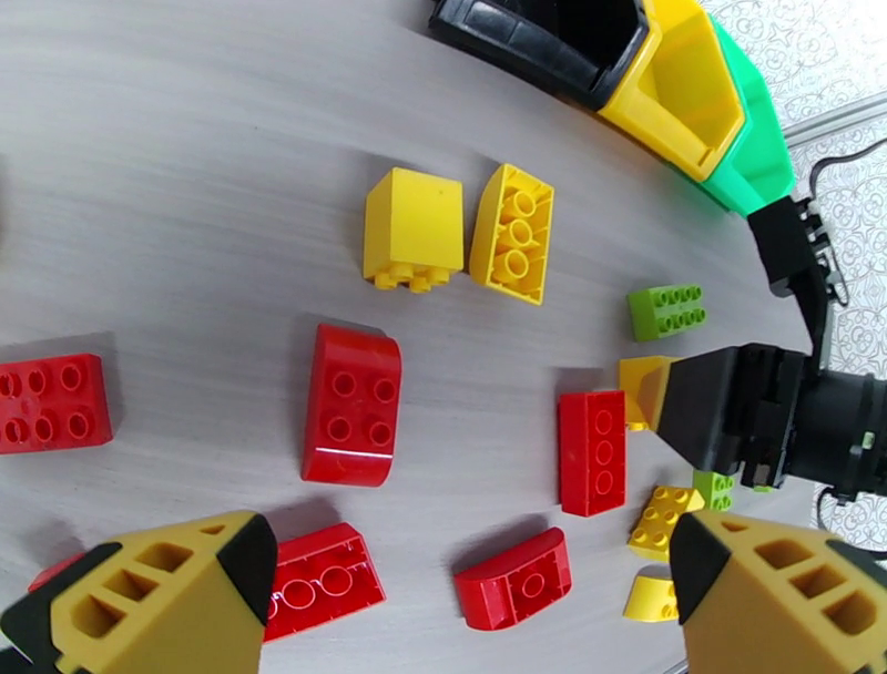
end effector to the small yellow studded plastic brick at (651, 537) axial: 10.6 centimetres.
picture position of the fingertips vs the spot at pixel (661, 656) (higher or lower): Higher.
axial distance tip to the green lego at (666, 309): 19.5 centimetres.
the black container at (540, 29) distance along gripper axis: 20.9 centimetres.
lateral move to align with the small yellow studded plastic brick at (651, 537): Right: 12.1 centimetres.
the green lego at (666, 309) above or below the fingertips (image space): Above.
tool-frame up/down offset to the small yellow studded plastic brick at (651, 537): Down: 14.9 centimetres.
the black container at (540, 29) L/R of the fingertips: Right.
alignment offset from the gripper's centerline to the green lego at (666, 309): Right: 13.4 centimetres and down: 3.4 centimetres.
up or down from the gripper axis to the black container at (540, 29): Up.
